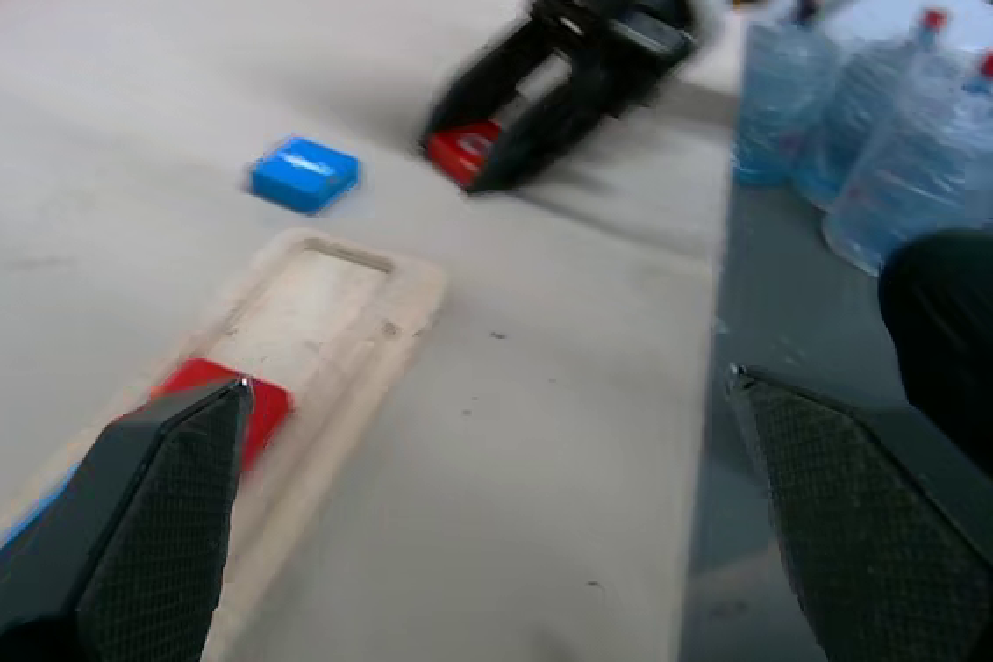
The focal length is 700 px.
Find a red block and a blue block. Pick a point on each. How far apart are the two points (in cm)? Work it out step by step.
Red block: pixel (457, 151), depth ~ 26.8 cm
Blue block: pixel (304, 174), depth ~ 24.4 cm
Difference in the image plane ~ 5.7 cm
Depth difference = 26.8 - 24.4 = 2.4 cm
Total distance = sqrt(difference in the image plane**2 + depth difference**2) = sqrt(5.7**2 + 2.4**2) = 6.2 cm
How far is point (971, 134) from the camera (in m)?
0.84
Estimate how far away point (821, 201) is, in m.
1.01
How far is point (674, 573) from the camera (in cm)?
15.5
